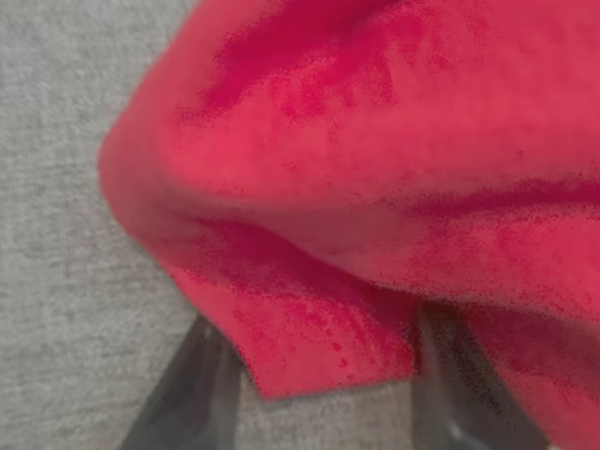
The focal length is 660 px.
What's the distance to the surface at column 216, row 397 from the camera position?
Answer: Close to 8.4 cm.
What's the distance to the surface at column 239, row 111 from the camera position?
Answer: Close to 7.9 cm.
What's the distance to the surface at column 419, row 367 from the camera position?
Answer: Close to 9.3 cm.
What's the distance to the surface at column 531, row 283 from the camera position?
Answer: Close to 7.7 cm.
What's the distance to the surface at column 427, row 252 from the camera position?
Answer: Close to 8.1 cm.
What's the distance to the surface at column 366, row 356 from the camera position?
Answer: Close to 9.8 cm.
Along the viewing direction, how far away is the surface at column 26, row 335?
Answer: Roughly 9.6 cm from the viewpoint.
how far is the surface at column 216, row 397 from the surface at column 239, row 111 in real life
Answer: They're about 3.6 cm apart.
